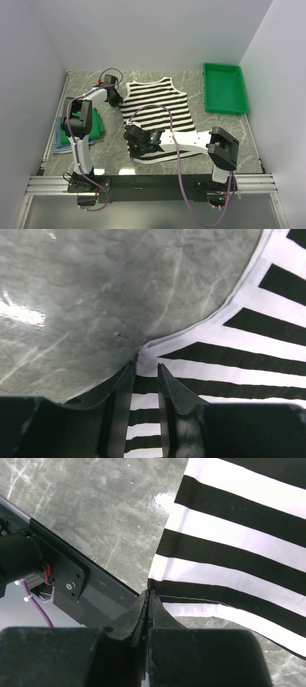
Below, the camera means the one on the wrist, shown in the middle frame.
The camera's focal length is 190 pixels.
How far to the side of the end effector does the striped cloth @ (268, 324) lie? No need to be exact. Estimate: 5 inches right.
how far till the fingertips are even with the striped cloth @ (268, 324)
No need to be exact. Still 2 inches.
